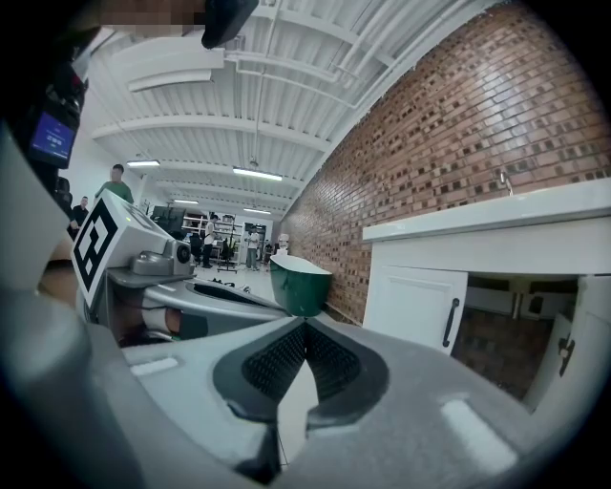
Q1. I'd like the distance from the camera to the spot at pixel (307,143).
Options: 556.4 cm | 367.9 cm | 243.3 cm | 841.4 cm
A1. 243.3 cm

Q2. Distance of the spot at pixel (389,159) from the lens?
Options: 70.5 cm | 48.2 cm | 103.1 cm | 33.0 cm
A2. 103.1 cm

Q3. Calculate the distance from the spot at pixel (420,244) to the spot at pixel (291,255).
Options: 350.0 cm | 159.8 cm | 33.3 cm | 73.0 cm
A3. 350.0 cm

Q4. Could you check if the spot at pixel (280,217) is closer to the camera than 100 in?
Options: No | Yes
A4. No

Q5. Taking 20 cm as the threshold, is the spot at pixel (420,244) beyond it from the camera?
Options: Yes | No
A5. Yes

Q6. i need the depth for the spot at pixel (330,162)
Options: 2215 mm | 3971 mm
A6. 2215 mm

